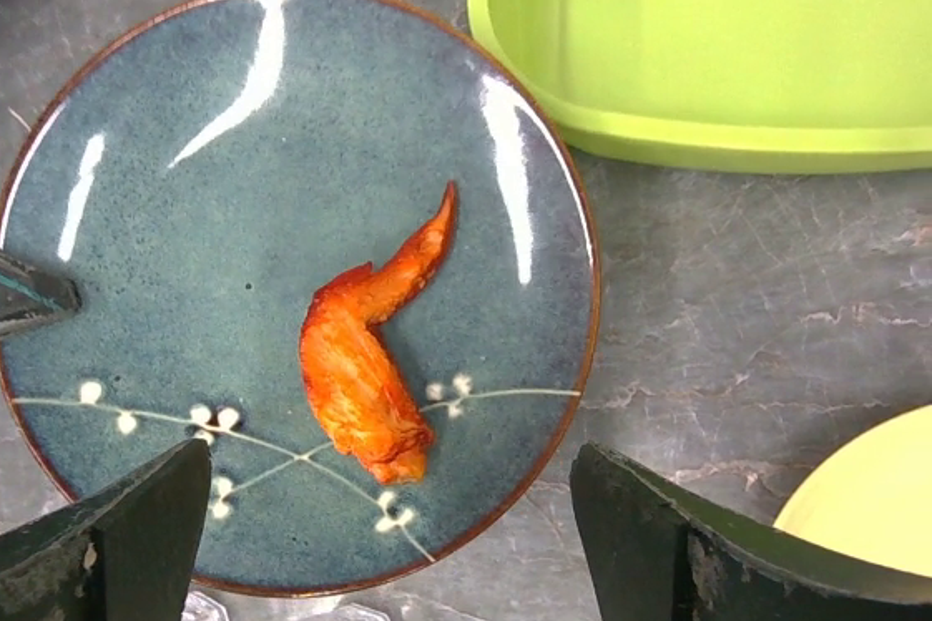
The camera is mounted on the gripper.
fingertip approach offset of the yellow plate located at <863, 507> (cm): 4.5
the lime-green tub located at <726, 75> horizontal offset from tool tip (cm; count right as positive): +16.1
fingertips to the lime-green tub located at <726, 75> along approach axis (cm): 22.1
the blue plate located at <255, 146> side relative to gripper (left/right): left
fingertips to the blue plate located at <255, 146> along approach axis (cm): 13.4
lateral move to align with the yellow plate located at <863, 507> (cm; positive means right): +19.6
